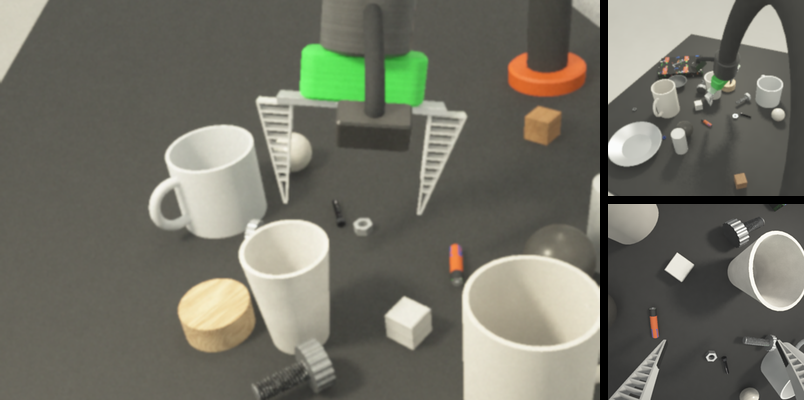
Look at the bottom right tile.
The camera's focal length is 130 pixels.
- fingertips to the battery at pixel [654, 322], forward component along the gripper's pointing direction only in centimetres? Number only.
= 4.8
- Advance the TCP 3.2 centimeters along its approach direction: would it remain short of the mug at pixel [779, 371]? Return a boolean.
= False
- Based on the wrist camera, what up or down move of the end effector aligns it with the mug at pixel [779, 371] in centimetres? Number only. Count up as positive.
= -9.5
- How much do the fingers need to go left or right to get in line with the nut at pixel [711, 358] in centimetres? Number only. Count right as positive.
= -1.3
- Does the direction the gripper faces take it within 3.9 centimeters of the cup at pixel [772, 271]? Return a boolean.
= False
- The block at pixel [679, 267] is the target. How far do I shift sideways and vertically to align in centimetres? Number only. Use signs: + is right and up.
= -4.9, 5.8
- need to line up on the bolt at pixel [725, 364], how much each way
Use centimetres. Number only. Positive means right and up.
= 1.1, -9.9
